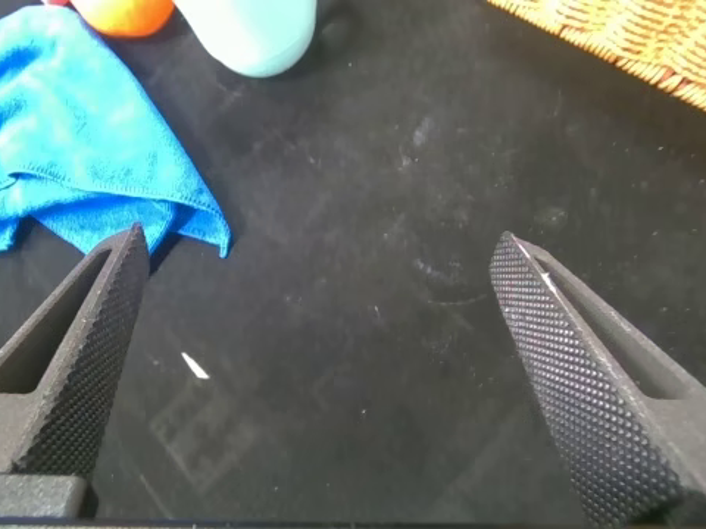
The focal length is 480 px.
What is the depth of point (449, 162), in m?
0.256
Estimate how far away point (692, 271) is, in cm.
21.6
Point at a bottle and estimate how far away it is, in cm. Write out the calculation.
Position in the image: (252, 31)
Edge pixels: (199, 38), (311, 38)
Apparent size = 311 - 199 = 112 px
Real size ≈ 6.5 cm
Depth = focal length · real size / apparent size = 480 · 6.5 / 112 = 27.9 cm
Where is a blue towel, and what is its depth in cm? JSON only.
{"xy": [62, 155], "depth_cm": 28.6}
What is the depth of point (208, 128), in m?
0.302
